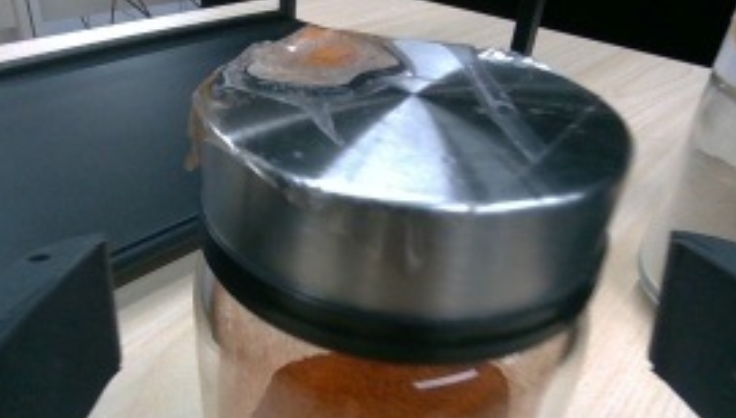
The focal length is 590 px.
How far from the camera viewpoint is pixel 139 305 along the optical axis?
0.193 meters

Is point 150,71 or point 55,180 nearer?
point 55,180

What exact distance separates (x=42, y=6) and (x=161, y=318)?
58.27 inches

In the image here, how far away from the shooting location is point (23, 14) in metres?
1.340

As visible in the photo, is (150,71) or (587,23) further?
(587,23)

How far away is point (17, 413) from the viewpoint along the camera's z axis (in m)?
0.067

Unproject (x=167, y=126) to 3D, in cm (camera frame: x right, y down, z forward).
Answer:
(-10.6, -4.3, 30.5)

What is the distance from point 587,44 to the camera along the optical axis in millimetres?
521

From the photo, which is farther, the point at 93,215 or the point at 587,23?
the point at 587,23

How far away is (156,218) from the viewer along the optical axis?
9.22 inches

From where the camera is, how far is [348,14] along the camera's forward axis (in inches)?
21.22

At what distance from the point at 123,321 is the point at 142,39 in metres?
0.295

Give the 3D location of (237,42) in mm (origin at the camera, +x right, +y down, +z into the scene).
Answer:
(-96, -123, 430)

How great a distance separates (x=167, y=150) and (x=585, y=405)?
213 mm

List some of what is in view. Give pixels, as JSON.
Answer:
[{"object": "spice jar", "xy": [400, 335]}]

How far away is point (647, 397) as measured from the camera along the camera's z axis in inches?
7.15

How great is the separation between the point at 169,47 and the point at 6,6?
1.194 metres

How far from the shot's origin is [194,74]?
1.213 feet
